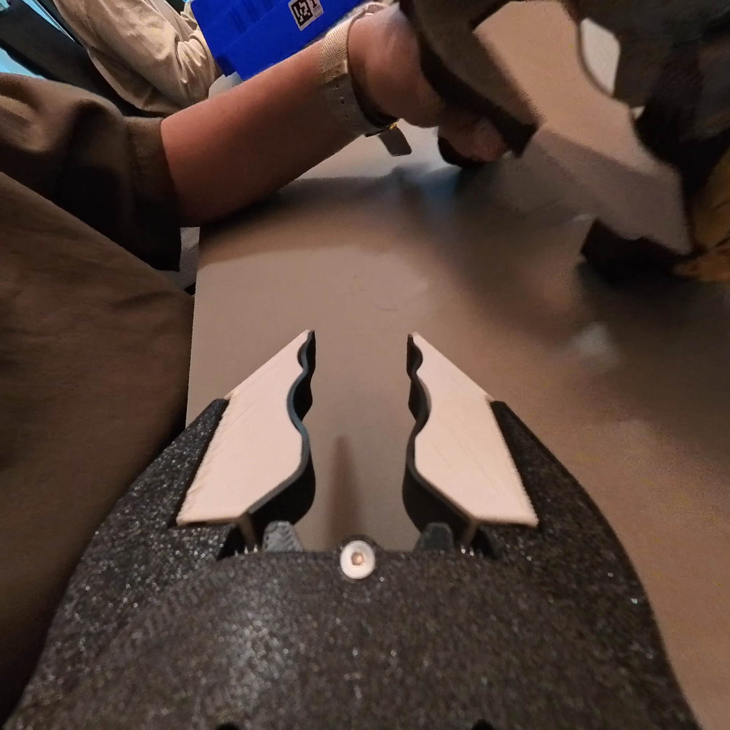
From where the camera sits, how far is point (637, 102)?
135mm

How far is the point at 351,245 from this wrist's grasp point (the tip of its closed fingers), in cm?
11.6

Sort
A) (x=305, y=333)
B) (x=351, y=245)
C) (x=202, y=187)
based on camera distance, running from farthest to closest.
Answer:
(x=202, y=187) → (x=351, y=245) → (x=305, y=333)

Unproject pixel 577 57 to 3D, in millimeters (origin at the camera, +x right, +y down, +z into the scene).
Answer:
(67, -97, 96)

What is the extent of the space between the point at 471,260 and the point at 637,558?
15.7cm

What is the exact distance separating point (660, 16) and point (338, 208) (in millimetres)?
202

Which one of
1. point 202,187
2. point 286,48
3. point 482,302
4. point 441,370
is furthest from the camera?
point 286,48

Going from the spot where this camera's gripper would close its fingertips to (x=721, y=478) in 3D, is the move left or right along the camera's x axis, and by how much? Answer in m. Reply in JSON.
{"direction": "right", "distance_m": 0.125}

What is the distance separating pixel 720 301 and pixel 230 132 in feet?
1.104

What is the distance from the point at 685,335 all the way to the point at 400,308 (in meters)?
0.132

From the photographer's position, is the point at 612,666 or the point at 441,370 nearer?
the point at 612,666

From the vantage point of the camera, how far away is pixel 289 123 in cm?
23.6

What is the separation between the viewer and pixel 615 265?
139 mm

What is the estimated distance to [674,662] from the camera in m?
0.096

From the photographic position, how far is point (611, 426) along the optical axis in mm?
126

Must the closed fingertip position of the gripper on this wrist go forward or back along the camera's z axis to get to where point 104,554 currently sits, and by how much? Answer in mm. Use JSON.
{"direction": "back", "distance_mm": 97}

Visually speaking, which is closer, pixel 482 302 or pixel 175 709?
pixel 175 709

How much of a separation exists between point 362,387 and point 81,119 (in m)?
0.327

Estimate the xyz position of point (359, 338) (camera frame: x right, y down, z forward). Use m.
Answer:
(-0.004, -0.017, 0.199)

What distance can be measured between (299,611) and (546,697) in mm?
34

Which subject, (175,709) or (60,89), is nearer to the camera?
(175,709)

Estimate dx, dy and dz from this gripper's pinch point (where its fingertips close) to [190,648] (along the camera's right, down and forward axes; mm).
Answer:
(-24, 54, -110)

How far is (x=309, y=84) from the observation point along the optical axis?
0.214 metres

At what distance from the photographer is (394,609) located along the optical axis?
46mm

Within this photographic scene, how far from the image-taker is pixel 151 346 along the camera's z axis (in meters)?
0.262

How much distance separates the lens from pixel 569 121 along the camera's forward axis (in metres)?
0.097

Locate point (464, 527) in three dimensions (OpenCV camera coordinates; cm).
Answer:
(2.1, 3.4, 6.5)
